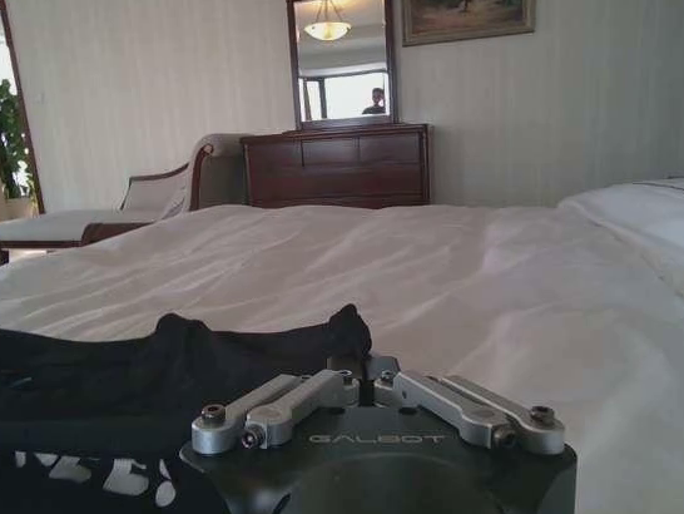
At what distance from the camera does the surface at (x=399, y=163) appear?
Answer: Close to 2.85 m.
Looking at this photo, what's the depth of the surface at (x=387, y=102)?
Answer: It's about 3.21 m away.
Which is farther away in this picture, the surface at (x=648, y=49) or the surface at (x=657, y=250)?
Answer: The surface at (x=648, y=49) is deeper.
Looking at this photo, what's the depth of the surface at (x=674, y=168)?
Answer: Depth: 2.92 m.
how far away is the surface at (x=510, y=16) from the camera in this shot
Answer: The surface at (x=510, y=16) sits about 2.95 m away.
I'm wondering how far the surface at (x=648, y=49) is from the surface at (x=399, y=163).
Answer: I'd say 1.59 m.
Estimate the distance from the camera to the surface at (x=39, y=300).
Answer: It's 0.69 m away.
